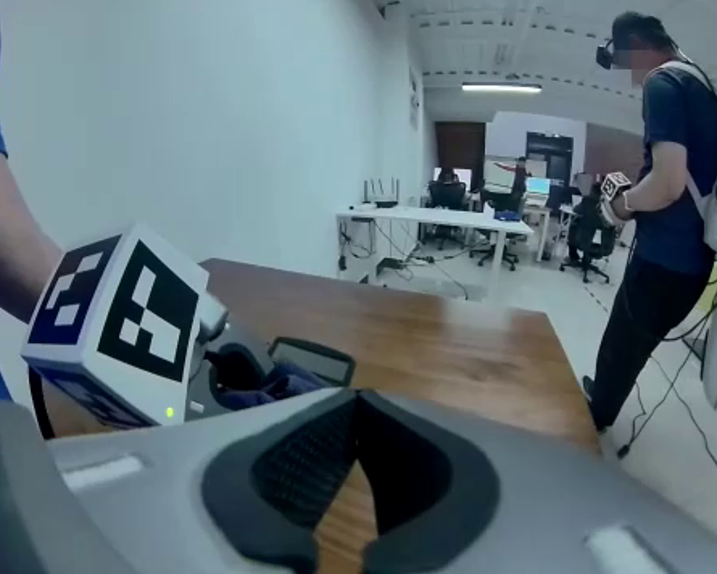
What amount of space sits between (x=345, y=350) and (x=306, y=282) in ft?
0.94

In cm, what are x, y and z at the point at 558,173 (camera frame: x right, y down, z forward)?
(434.2, -238.6, 405.3)

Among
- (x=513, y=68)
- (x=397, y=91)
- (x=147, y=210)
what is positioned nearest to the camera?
(x=147, y=210)

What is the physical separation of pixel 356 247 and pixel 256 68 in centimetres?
128.2

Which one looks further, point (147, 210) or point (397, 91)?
point (397, 91)

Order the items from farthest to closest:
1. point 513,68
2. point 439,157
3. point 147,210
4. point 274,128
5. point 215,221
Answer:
1. point 439,157
2. point 513,68
3. point 274,128
4. point 215,221
5. point 147,210

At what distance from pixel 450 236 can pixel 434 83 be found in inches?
111.35

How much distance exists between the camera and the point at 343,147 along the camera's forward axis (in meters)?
1.56

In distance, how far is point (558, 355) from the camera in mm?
341

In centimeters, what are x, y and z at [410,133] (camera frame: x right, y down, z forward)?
(55.5, -164.0, 228.4)

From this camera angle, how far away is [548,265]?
292.6cm

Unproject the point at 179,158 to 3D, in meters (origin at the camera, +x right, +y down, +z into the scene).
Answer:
(-0.578, -0.402, 0.617)

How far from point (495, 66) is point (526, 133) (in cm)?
179.4

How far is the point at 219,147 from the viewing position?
741mm

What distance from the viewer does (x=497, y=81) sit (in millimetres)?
3061

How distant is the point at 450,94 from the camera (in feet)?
12.06

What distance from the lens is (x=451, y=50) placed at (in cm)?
249.9

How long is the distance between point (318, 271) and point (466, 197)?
112.93 inches

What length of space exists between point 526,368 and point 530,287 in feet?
8.47

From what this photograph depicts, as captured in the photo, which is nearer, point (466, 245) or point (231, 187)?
point (231, 187)

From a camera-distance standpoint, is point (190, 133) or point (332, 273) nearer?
point (190, 133)

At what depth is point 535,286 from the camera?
2.37 m

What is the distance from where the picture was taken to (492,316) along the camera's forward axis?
18.34 inches
